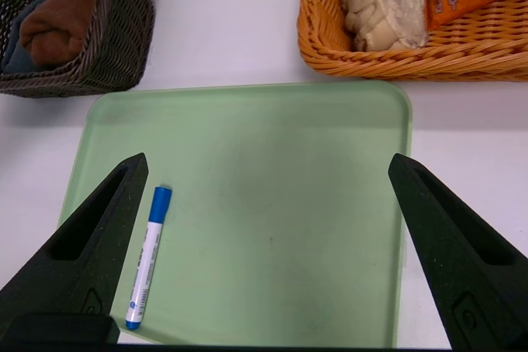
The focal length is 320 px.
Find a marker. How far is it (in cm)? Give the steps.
Position in the image: (162, 196)
Edge pixels: (131, 329), (164, 187)
Size in the image = √((164 − 131)² + (329 − 187)²) = 146 px
Real size ≈ 14.6 cm
Depth = focal length × real size / size in the image = 320 × 14.6 / 146 = 32.0 cm
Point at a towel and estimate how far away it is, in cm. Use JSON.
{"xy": [53, 28], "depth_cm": 33.8}
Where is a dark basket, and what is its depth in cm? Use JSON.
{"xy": [105, 70], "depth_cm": 35.5}
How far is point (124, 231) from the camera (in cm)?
10.3
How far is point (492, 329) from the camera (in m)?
0.070
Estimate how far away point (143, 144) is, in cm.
38.9
